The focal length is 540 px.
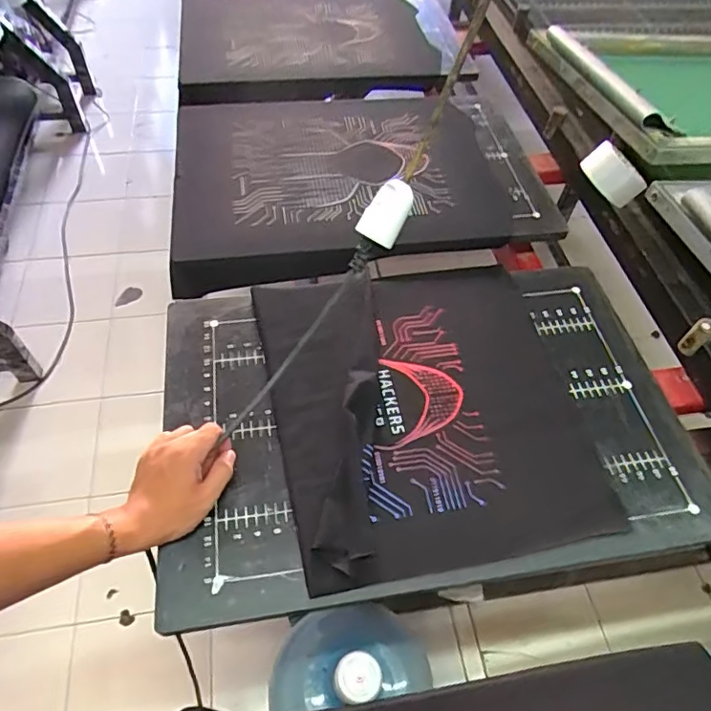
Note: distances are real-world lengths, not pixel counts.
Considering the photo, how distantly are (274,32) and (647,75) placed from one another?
80.6 centimetres

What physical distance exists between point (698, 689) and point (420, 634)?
901mm

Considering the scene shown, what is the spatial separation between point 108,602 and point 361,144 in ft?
4.005

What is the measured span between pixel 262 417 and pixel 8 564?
0.281m

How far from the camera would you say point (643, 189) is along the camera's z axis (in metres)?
0.844

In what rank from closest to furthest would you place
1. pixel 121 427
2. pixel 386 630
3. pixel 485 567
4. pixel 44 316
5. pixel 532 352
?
pixel 485 567 < pixel 532 352 < pixel 386 630 < pixel 121 427 < pixel 44 316

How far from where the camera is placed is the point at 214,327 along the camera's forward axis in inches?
27.91

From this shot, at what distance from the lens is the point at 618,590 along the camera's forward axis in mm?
1517

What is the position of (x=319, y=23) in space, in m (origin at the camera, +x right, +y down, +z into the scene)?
(-0.084, -0.777, 1.259)

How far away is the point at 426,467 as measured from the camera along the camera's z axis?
59.3cm

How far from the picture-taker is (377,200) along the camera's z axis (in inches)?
21.84

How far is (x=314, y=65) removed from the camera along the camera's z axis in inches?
44.93

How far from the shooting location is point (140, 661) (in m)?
1.275

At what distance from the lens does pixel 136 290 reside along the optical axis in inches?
80.19

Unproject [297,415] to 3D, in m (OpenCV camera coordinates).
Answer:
(-0.067, 0.069, 0.620)

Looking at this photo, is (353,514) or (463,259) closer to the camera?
(353,514)

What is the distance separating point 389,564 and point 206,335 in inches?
14.18

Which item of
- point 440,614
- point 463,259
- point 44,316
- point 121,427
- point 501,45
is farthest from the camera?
point 44,316

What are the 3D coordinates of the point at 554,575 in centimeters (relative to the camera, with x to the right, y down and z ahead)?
(49.7, 54.9, 134.2)

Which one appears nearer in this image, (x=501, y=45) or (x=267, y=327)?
(x=267, y=327)

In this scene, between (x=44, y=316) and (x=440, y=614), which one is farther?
(x=44, y=316)

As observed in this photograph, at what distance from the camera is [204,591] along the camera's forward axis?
1.676ft

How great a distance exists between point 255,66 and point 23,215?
74.72 inches
